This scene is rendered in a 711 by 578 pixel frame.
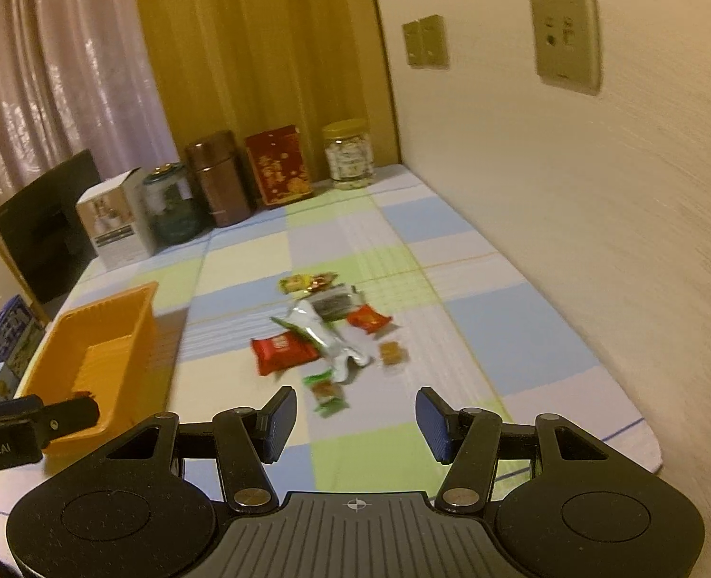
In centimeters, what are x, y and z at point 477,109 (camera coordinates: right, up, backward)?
(16.4, 24.7, -42.0)

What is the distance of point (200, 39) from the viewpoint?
1.862 ft

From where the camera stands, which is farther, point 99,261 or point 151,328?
point 99,261

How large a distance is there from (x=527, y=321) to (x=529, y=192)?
5.88 inches

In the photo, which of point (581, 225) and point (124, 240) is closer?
point (581, 225)

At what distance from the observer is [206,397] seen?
357 mm

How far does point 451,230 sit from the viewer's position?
0.543 m

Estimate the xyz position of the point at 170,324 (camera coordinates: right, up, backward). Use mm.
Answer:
(-278, -51, -483)

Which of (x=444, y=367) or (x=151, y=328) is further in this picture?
(x=151, y=328)

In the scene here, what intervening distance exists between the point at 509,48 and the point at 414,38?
0.285 metres

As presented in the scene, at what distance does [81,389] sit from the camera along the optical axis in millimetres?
394

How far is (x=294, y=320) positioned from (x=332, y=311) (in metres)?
0.052

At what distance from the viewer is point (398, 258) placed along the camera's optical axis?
506mm

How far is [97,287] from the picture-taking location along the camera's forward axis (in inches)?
25.10

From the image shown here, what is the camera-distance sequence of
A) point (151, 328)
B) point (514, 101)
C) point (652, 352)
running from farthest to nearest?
point (151, 328)
point (514, 101)
point (652, 352)

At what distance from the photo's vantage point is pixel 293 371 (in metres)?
0.369

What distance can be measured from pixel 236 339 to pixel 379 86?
634 millimetres

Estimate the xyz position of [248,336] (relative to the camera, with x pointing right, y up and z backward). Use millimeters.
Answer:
(-134, -58, -428)

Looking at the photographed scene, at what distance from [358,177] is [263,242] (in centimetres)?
25.0

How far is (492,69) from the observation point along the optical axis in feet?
1.135

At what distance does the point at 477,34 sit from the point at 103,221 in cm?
76.0

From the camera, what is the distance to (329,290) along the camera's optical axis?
17.04 inches

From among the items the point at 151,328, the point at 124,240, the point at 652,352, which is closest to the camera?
the point at 652,352
